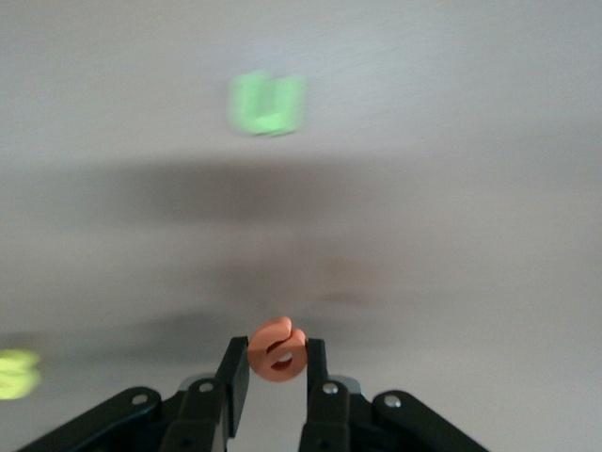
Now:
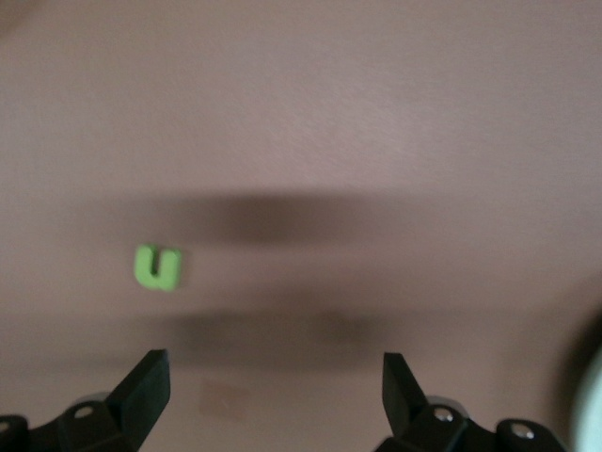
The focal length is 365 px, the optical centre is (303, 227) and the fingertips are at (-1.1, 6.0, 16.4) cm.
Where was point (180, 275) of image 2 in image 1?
[299, 109]
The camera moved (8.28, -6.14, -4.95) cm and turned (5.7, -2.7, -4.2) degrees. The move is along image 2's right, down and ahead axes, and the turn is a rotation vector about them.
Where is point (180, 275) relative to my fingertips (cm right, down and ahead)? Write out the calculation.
Same point in image 1: (299, 109)
Lens distortion: small
Corrected for the turn = (299, 109) rotated by (-5.7, 2.7, 4.2) degrees = (323, 148)
Parallax in x = 323 - 180 = 143 px
Pixels from centre = 323 - 303 = 20 px
Depth = (focal length · move right - pixels from centre · move ahead) / parallax = (365 · 8.28 - 20 · (-4.95)) / 143 = (3022.2 - (-99)) / 143 = 3121.2 / 143 = 21.8 cm
Right of the camera = (x - centre x) · depth / focal length = (180 - 303) · 21.8 / 365 = -7.3 cm
Down from the camera = (y - centre y) · depth / focal length = (275 - 227) · 21.8 / 365 = 2.9 cm
From the fingertips = (right, down, depth) - fingertips = (-7.3, 2.9, 21.8) - (-1.1, 6.0, 16.4) = (-6.2, -3.1, 5.4) cm
Between the fingers? no
